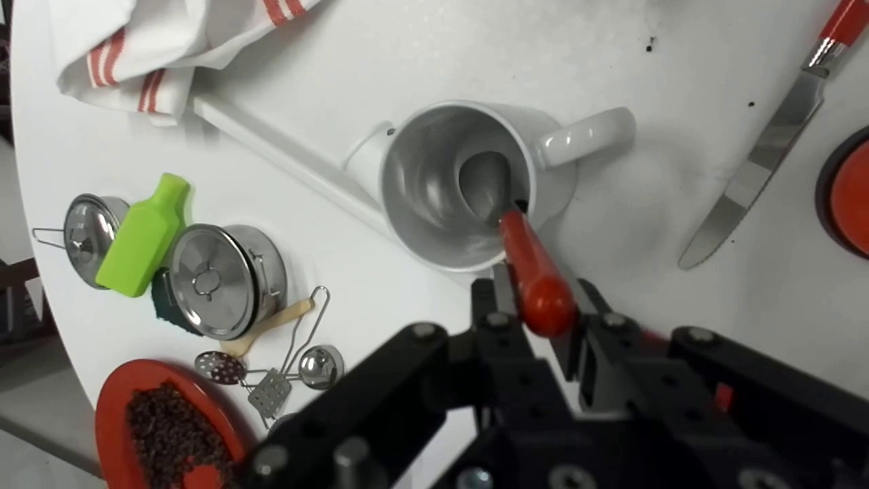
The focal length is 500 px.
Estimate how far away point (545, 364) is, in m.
0.10
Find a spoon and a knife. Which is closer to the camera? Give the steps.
Spoon: pixel (321, 364), depth ≈ 42.3 cm
Knife: pixel (849, 19), depth ≈ 22.5 cm
Compare the depths: 22.5 < 42.3
Answer: knife
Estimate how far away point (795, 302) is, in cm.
27.0
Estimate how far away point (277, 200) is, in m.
0.41
